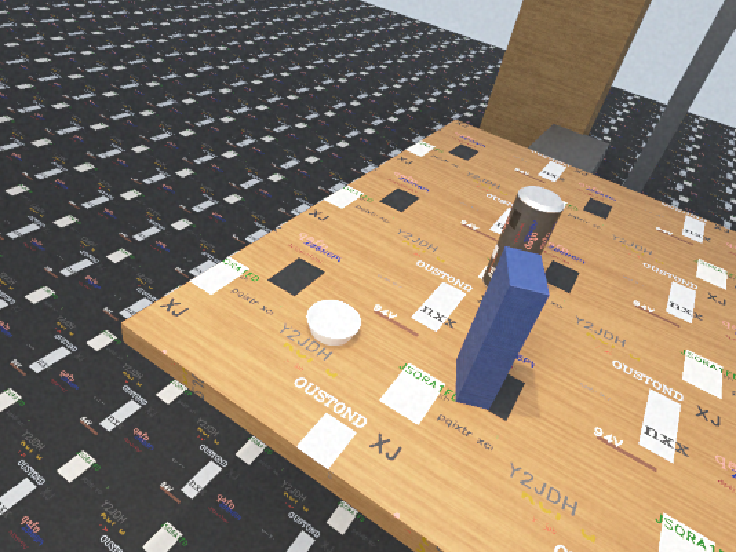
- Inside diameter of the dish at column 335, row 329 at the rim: 2.1 in
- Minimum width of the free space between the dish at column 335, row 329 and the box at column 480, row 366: 4.2 in
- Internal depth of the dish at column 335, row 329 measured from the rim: 0.5 in
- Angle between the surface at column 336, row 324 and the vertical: 90 deg
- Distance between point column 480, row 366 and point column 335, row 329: 6.1 in
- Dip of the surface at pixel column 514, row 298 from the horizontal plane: 90 deg
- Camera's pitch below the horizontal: 38 deg
